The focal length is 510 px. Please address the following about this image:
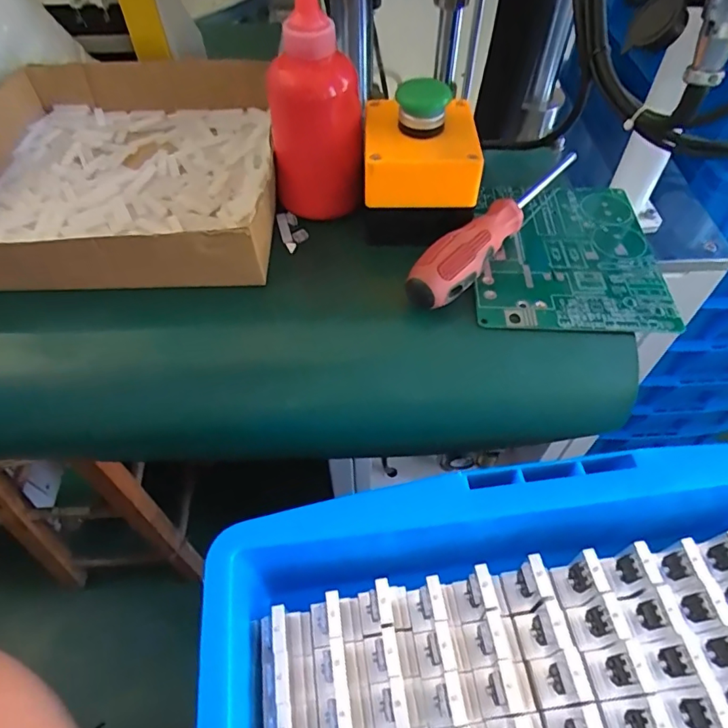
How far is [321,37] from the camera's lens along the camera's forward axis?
0.29m

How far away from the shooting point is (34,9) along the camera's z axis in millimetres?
459

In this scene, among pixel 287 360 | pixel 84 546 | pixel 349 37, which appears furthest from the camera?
pixel 84 546

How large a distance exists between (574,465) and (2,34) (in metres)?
0.60

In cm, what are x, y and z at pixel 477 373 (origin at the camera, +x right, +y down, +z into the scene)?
(6.8, 0.6, 30.7)

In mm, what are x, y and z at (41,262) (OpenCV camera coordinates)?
(-193, -61, 303)

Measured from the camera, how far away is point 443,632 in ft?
0.98

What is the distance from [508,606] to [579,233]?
26.0 centimetres

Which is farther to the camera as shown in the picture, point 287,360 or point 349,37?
point 349,37

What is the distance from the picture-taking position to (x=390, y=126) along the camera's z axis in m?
0.33

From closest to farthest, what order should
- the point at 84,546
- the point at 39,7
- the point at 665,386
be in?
1. the point at 39,7
2. the point at 665,386
3. the point at 84,546

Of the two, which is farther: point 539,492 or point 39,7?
point 39,7

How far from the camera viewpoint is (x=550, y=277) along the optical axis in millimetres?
327

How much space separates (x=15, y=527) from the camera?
804mm

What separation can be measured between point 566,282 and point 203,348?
0.23 meters

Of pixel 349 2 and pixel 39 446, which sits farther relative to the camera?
pixel 349 2

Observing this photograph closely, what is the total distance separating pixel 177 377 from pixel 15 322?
0.357ft

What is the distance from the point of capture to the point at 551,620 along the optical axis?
297mm

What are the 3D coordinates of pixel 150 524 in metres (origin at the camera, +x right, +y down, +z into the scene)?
(-0.348, 0.262, 0.826)

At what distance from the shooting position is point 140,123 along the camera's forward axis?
0.45 m

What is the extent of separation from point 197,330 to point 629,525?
31.9cm

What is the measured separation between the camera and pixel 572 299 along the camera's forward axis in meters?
0.32

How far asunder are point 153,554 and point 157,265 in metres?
0.85
